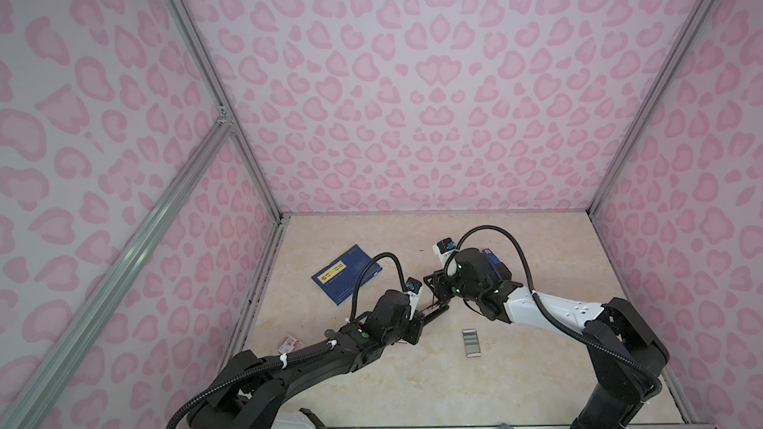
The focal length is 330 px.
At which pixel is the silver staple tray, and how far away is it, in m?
(471, 339), 0.915 m
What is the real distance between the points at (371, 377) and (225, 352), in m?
0.441
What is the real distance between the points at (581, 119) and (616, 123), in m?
0.117
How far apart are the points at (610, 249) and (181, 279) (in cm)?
131.5
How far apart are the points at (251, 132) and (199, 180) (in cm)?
28.1
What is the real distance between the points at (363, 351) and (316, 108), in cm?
70.6
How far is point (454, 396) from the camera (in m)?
0.825
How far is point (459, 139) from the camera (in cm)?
104.1
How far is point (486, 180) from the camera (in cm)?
116.0
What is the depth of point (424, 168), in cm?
111.5
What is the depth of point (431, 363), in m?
0.880
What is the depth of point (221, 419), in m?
0.434
